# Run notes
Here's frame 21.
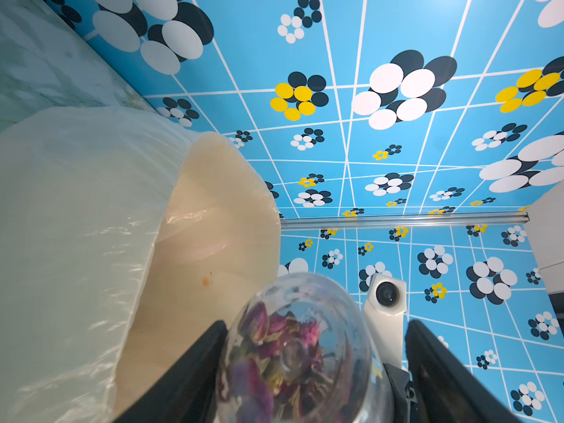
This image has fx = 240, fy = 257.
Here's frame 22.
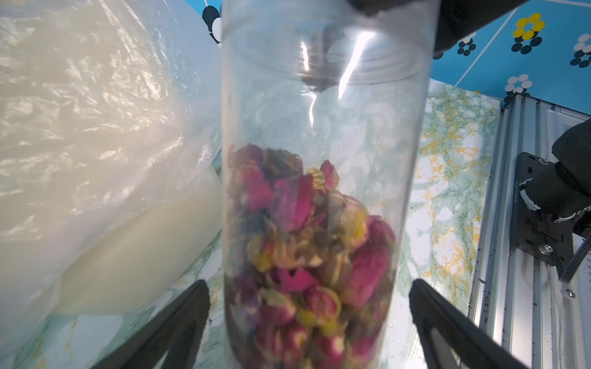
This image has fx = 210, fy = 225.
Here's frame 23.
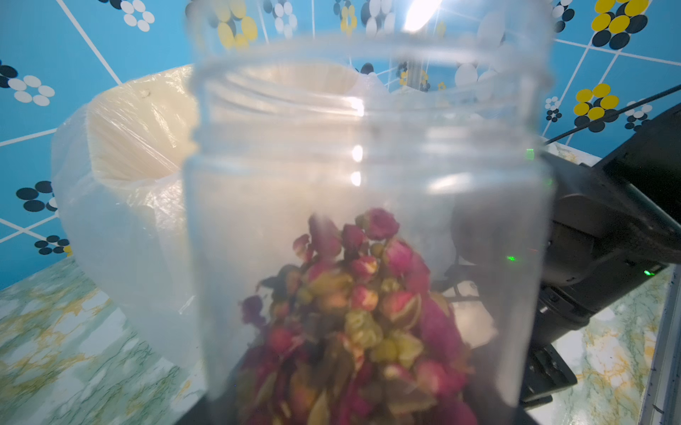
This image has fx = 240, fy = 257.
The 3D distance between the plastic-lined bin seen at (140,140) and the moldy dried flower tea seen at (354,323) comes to 26.2cm.
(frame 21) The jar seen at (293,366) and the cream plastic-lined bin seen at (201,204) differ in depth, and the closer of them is the jar.
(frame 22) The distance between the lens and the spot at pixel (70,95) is 9.3cm.
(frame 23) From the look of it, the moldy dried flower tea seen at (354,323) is 9.4cm from the camera.
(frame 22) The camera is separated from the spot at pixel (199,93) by 13.9cm.
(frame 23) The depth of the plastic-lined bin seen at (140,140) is 22.7cm.
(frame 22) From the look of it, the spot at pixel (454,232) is 31.3cm from the camera.
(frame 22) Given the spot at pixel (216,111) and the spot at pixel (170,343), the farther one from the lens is the spot at pixel (216,111).
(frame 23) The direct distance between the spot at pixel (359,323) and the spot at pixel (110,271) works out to 16.8cm.
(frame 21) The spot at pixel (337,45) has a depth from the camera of 34.1cm.
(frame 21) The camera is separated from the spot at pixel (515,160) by 50.1cm.
